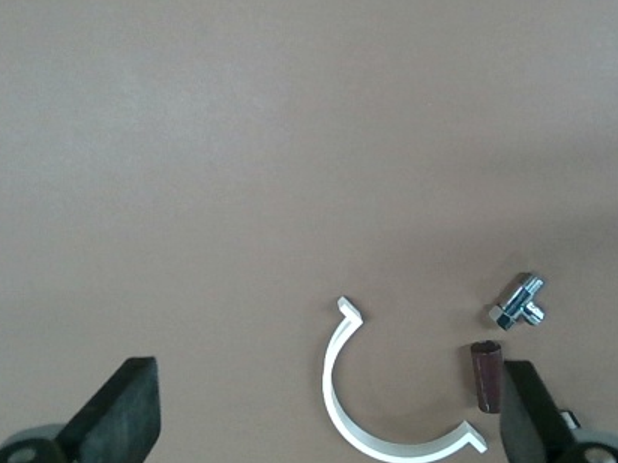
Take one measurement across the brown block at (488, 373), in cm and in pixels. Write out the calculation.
Physical size ≈ 6.7 cm
Edge pixels: (485, 342), (493, 413)
Size in the image = √((493 − 485)² + (413 − 342)²) = 71 px
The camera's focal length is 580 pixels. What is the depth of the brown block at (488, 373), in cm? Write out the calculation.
Distance = focal length × physical size / size in the image = 580 × 6.7 / 71 = 54.7 cm
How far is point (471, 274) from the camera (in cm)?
56.3
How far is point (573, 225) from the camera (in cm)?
56.1
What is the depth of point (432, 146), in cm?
55.3
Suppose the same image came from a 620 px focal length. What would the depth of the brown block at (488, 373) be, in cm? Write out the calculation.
Distance = focal length × physical size / size in the image = 620 × 6.7 / 71 = 58.5 cm
